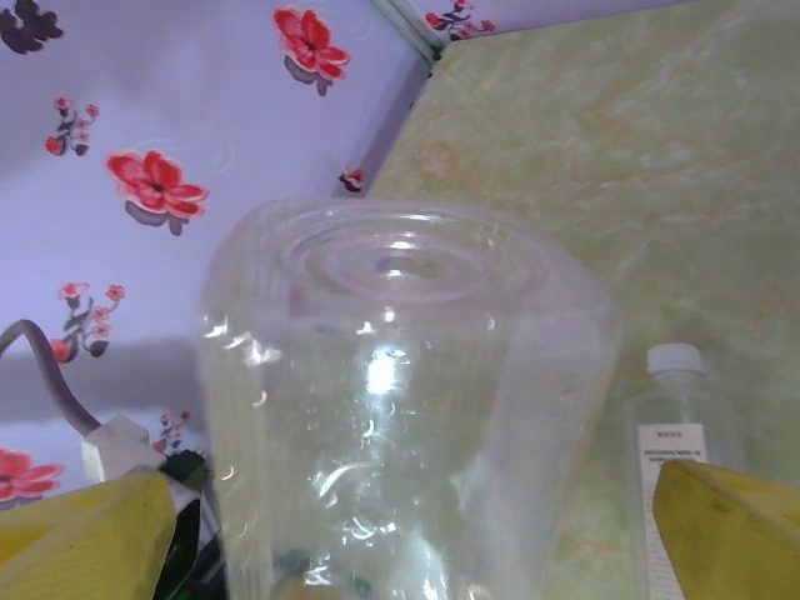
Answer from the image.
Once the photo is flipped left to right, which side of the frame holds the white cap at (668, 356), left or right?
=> left
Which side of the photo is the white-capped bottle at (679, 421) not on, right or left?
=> left
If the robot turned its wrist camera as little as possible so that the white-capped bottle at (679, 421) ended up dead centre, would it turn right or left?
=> right
